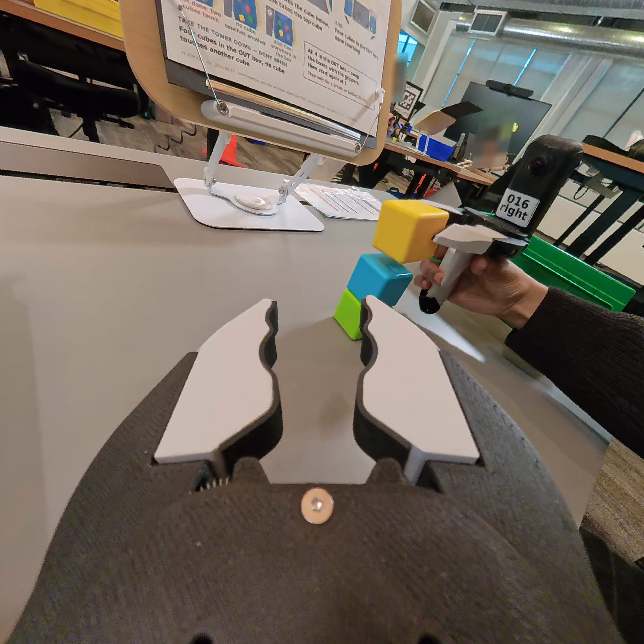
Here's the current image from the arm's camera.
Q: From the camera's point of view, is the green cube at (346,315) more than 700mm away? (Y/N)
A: N.
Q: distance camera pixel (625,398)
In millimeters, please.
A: 277mm.
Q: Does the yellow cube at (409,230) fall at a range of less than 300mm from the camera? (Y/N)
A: Y.
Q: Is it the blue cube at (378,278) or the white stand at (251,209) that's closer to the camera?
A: The blue cube.
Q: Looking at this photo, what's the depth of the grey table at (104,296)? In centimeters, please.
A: 23.4cm.
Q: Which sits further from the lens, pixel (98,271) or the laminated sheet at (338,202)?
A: The laminated sheet at (338,202).
